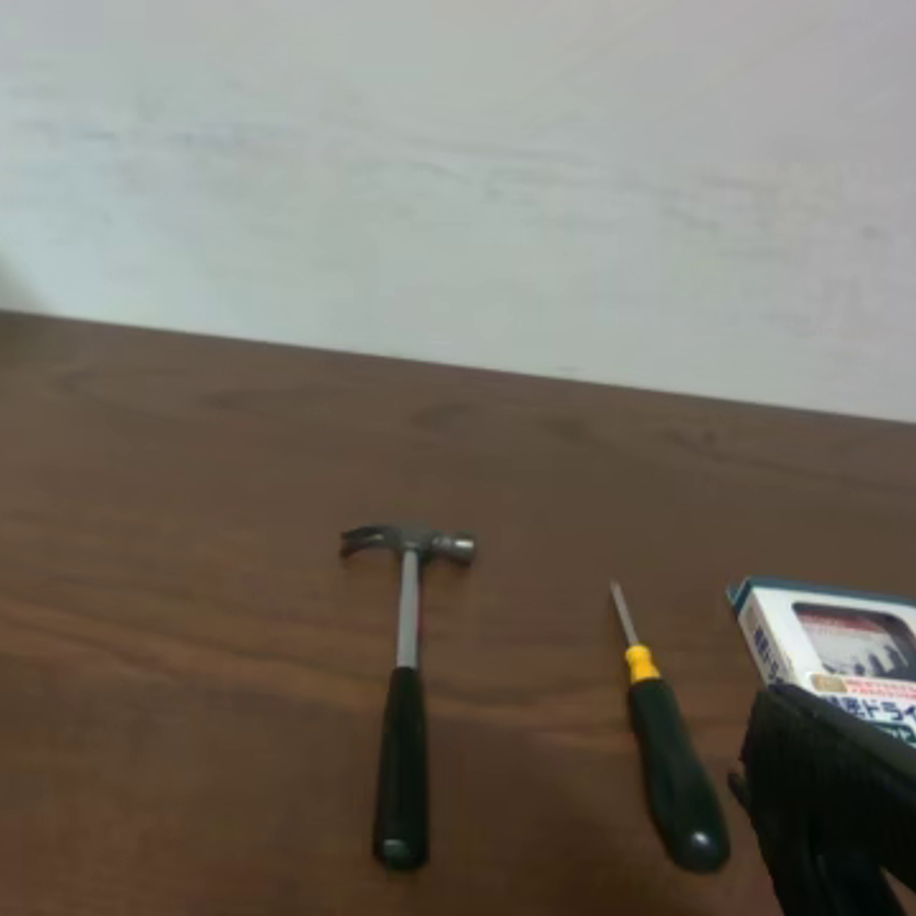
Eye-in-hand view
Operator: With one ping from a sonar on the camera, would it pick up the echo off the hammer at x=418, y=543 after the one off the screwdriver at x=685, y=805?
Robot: yes
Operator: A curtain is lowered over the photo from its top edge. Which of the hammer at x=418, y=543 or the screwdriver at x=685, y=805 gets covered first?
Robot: the hammer
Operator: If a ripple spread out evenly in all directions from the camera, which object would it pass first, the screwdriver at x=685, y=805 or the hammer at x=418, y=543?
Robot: the screwdriver
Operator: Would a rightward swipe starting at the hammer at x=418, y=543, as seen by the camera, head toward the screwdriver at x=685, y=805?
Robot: yes
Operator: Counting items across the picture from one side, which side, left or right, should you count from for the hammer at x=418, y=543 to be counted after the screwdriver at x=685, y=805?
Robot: right
